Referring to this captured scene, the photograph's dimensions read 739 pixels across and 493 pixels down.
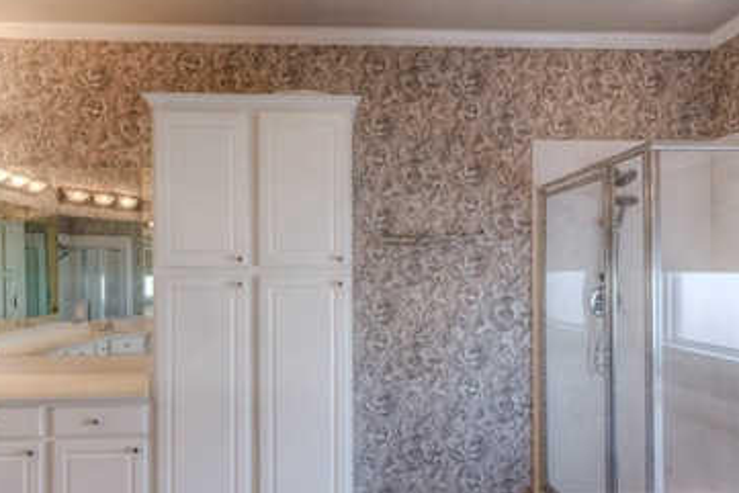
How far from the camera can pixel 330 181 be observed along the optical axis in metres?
2.31

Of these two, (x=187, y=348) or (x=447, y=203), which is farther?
(x=447, y=203)

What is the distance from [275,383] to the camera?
2250 mm

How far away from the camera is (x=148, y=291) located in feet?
8.57

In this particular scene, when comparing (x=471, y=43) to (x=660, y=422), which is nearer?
(x=660, y=422)

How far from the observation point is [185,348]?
7.26 ft

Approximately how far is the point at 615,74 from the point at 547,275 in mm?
1193

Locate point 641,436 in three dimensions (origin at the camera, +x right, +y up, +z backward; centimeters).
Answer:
(116, -82, -221)

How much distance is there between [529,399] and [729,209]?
4.51 feet

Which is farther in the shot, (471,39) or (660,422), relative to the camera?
(471,39)

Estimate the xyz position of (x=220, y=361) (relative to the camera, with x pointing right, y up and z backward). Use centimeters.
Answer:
(-67, -51, -223)

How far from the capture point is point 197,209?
226 centimetres

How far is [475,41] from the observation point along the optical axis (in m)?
2.87

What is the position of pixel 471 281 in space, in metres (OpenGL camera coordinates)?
(0.56, -0.20, -2.83)

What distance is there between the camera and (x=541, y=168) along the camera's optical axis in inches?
113

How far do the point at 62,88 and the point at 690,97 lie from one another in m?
3.44

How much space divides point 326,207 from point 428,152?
31.9 inches

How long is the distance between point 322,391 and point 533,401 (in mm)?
1279

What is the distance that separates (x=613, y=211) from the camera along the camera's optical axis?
2389 millimetres

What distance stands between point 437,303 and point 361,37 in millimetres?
1503

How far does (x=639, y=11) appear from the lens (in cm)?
266
